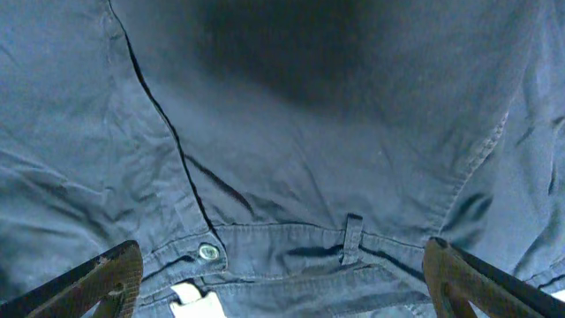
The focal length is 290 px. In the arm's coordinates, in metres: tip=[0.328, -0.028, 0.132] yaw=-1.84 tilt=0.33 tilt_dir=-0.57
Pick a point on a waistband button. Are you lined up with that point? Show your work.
Waistband button: pixel (209, 253)
Spot straight below the gripper: (263, 184)
Error right in the picture ≈ -0.043 m
Error up in the picture ≈ -0.055 m
Picture right, in the arm's axes = (cos(yaw), sin(yaw)) = (cos(-1.84), sin(-1.84)) = (-0.266, -0.964)
Picture up, in the arm's axes = (-sin(yaw), cos(yaw)) = (0.964, -0.266)
Move = error right · picture right + error up · picture up = -0.043 · (-0.266, -0.964) + (-0.055) · (0.964, -0.266) = (-0.042, 0.056) m
Goal = tip + move = (0.328, -0.028) + (-0.042, 0.056) = (0.286, 0.028) m
Length of the move = √((-0.042)² + 0.056²) = 0.070 m
Lined up (within 0.02 m)? 0.070 ≥ 0.02, so no
